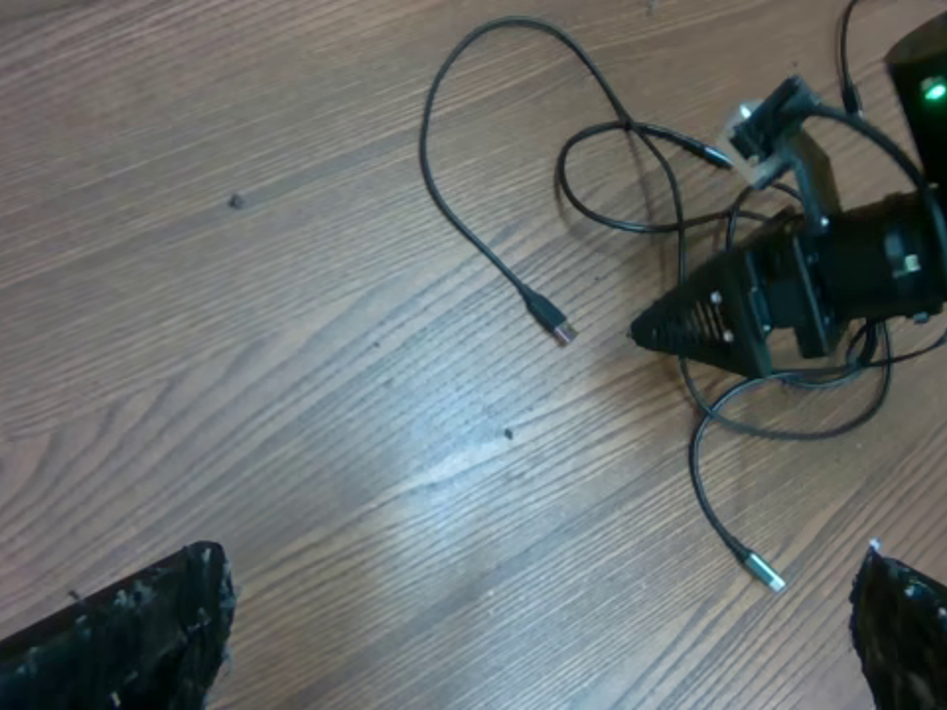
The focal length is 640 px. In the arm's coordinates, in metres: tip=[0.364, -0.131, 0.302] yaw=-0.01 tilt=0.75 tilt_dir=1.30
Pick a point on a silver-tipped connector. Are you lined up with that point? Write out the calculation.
Silver-tipped connector: pixel (754, 563)
Spot straight below the gripper: (430, 542)
Error right in the picture ≈ 0.214 m
Error up in the picture ≈ -0.013 m
Picture right, in the arm's axes = (cos(yaw), sin(yaw)) = (cos(-0.01), sin(-0.01)) = (1.000, -0.010)
Picture up, in the arm's axes = (-sin(yaw), cos(yaw)) = (0.010, 1.000)
Move = error right × picture right + error up × picture up = 0.214 × (1.000, -0.010) + (-0.013) × (0.010, 1.000) = (0.214, -0.015) m
Target = tip + move = (0.364, -0.131) + (0.214, -0.015) = (0.578, -0.146) m
Distance to move = √(0.214² + (-0.015)²) = 0.215 m
Lined up (within 0.02 m)? 0.215 ≥ 0.02, so no
